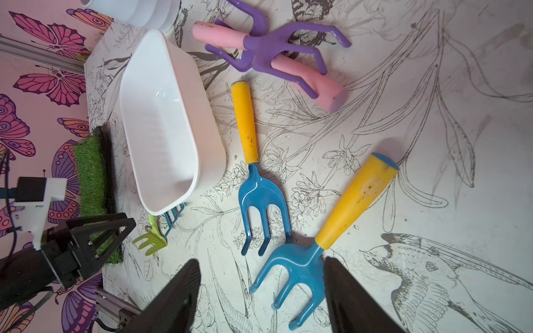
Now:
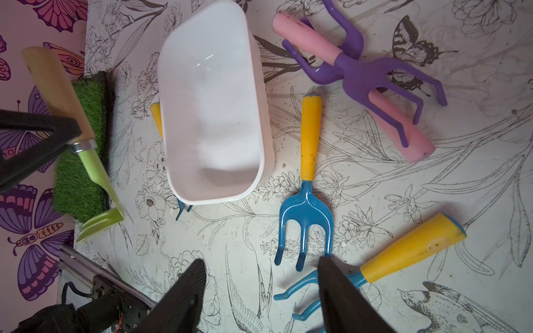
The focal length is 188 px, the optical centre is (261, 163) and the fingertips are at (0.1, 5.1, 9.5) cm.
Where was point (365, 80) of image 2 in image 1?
[268, 51]
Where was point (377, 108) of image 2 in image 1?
[277, 71]
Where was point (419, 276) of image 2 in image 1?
[376, 230]
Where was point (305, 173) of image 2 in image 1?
[248, 156]
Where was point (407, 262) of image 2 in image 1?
[351, 215]
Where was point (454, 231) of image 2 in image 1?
[381, 167]
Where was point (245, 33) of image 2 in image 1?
[166, 51]
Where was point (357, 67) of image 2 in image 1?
[259, 42]
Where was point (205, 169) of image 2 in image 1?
[179, 182]
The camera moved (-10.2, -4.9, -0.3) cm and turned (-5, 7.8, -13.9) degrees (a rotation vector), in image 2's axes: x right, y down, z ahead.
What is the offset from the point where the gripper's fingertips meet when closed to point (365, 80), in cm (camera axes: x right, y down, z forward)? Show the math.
Match in image 1: (268, 51)
Lens distortion: small
Without the rotation = (268, 51) rotated by (5, -7.8, 13.9) degrees = (272, 31)
Disparity in x = 272 - 365 = -93 px
Pixels from centre = 272 - 261 = 11 px
Depth = (focal length * move right - pixels from centre * move ahead) / disparity = (188 * (-10.2) - 11 * (-0.3)) / (-93) = (-1917.6 - (-3.3)) / (-93) = -1914.3 / (-93) = 20.6 cm
Right of the camera ~ 11.4 cm
Down from the camera ~ -8.5 cm
Offset = (right, down, depth) - fingertips = (11.4, -8.5, 20.6) - (0.1, 5.1, 9.5) = (11.3, -13.6, 11.1) cm
Between the fingers? no
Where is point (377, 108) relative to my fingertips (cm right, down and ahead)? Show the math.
Match in image 1: (277, 71)
Lens distortion: small
Without the rotation = (277, 71) rotated by (5, -7.8, 13.9) degrees = (276, 55)
Disparity in x = 276 - 377 = -101 px
Pixels from centre = 276 - 261 = 15 px
Depth = (focal length * move right - pixels from centre * move ahead) / disparity = (188 * (-10.2) - 15 * (-0.3)) / (-101) = (-1917.6 - (-4.5)) / (-101) = -1913.1 / (-101) = 18.9 cm
Right of the camera ~ 11.7 cm
Down from the camera ~ -5.2 cm
Offset = (right, down, depth) - fingertips = (11.7, -5.2, 18.9) - (0.1, 5.1, 9.5) = (11.6, -10.3, 9.4) cm
Between the fingers? no
